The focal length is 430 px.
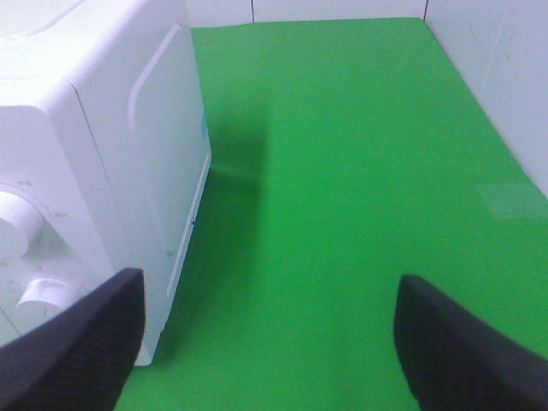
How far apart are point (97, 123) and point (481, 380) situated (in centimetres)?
23.2

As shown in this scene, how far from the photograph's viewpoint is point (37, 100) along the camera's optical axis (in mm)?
206

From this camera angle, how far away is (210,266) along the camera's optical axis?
0.44m

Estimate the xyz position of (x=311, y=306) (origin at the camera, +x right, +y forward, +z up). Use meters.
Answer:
(0.034, 0.402, -0.110)

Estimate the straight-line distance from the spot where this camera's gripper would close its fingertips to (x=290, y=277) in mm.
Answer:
312

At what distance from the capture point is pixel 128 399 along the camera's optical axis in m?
0.34

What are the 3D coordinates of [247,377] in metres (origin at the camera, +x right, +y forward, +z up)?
(-0.023, 0.353, -0.153)

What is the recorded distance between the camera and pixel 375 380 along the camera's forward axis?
13.71 inches

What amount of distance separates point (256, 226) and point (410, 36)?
58.5cm

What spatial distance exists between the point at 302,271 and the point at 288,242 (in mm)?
41

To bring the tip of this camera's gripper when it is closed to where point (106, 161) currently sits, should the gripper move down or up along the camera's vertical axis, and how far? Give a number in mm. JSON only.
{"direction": "up", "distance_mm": 49}

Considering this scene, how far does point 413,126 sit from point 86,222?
19.45 inches

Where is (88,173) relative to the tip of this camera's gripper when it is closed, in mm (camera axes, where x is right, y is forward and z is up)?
(-104, 119, 40)

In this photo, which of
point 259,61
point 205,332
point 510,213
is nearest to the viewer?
point 205,332

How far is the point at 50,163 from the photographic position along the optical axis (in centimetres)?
22.2

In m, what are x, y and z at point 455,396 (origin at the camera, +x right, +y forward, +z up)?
(0.037, 0.088, -0.042)

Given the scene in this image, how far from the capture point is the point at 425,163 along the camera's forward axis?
1.814 feet

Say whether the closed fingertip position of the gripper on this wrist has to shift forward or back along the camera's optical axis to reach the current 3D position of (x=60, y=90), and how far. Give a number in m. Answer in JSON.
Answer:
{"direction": "forward", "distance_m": 0.097}

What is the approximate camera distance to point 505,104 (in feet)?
1.88

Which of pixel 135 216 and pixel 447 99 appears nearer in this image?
pixel 135 216

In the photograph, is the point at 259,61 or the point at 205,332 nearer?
the point at 205,332

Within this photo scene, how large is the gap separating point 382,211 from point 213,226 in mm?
194

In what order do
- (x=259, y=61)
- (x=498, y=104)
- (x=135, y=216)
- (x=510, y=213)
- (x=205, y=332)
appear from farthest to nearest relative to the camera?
(x=259, y=61)
(x=498, y=104)
(x=510, y=213)
(x=205, y=332)
(x=135, y=216)

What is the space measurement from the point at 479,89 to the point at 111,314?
2.204 feet

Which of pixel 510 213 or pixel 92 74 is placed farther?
pixel 510 213

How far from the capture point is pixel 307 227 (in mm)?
477

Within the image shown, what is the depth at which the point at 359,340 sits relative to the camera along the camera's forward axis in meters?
0.38
